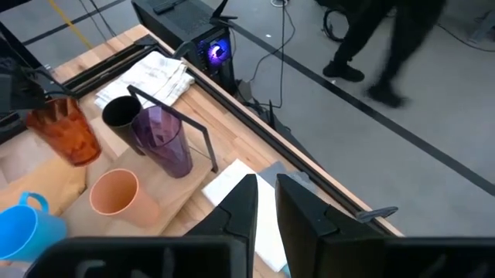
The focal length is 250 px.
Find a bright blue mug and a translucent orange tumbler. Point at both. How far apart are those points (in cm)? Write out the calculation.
Bright blue mug: pixel (25, 248), depth ≈ 40.0 cm
Translucent orange tumbler: pixel (57, 122), depth ≈ 43.8 cm
Gap across the image ≈ 20.6 cm
Depth gap = 43.8 − 40.0 = 3.8 cm
Straight-line distance = √(gap across the image² + depth gap²) = √(20.6² + 3.8²) = 20.9 cm
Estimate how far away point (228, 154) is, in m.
0.62
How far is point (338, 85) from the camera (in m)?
1.90
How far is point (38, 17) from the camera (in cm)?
248.0
